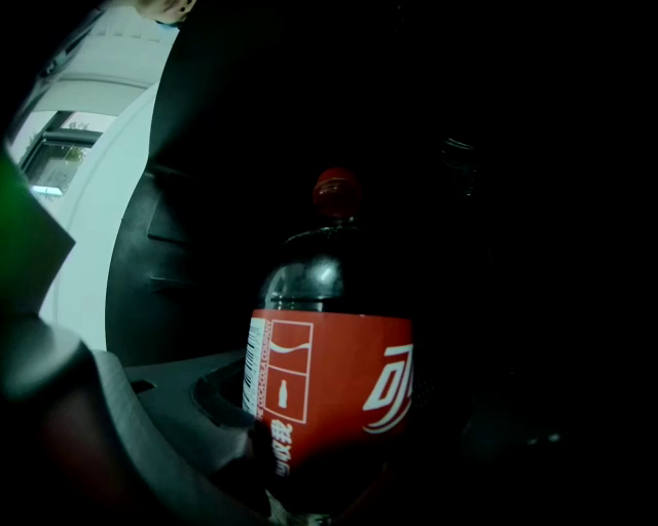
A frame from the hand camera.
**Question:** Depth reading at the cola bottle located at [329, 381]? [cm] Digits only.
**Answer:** 4.8

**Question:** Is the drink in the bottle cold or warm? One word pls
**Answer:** Unknown

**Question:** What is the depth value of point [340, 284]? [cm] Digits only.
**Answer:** 6.4

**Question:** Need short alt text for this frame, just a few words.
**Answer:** Soda bottle in a dark space

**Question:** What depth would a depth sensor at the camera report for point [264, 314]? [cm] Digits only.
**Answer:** 6.5

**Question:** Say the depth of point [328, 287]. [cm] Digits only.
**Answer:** 6.3

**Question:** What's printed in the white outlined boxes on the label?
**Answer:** The upper box has a white wavy band and the lower one has a small white bottle icon.

